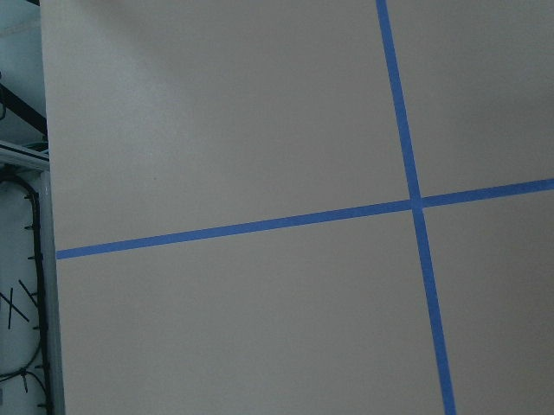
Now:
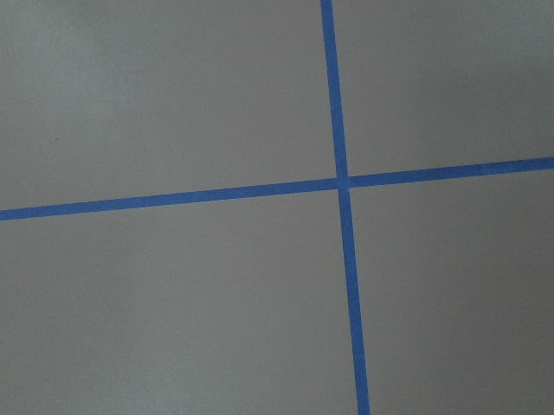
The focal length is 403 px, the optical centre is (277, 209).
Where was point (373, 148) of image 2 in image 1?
[442, 170]
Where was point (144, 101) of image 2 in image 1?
[230, 142]
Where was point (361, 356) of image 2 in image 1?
[445, 364]
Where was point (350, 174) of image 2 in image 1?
[422, 195]
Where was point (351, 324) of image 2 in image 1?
[434, 334]
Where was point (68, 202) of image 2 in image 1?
[167, 234]
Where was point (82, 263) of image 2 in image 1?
[181, 287]
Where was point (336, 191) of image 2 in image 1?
[410, 211]
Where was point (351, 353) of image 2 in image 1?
[436, 361]
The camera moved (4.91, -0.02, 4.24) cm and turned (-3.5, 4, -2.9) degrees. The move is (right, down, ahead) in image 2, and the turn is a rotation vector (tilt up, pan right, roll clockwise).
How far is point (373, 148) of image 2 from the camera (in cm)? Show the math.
Same point in image 1: (442, 170)
Lens distortion: small
Corrected for the turn = (442, 170) rotated by (3.5, -4, 2.9) degrees = (413, 154)
Parallax in x = 413 - 373 = 40 px
Pixels from centre = 413 - 277 = 136 px
Depth = (focal length * move right - pixels from centre * move ahead) / parallax = (403 * 4.91 - 136 * 4.24) / 40 = (1978.73 - 576.64) / 40 = 1402.09 / 40 = 35.1 cm
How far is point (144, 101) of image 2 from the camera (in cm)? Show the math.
Same point in image 1: (230, 142)
Lens distortion: small
Corrected for the turn = (230, 142) rotated by (3.5, -4, 2.9) degrees = (205, 112)
Parallax in x = 205 - 144 = 61 px
Pixels from centre = 205 - 277 = -72 px
Depth = (focal length * move right - pixels from centre * move ahead) / parallax = (403 * 4.91 - (-72) * 4.24) / 61 = (1978.73 - (-305.28)) / 61 = 2284.01 / 61 = 37.4 cm
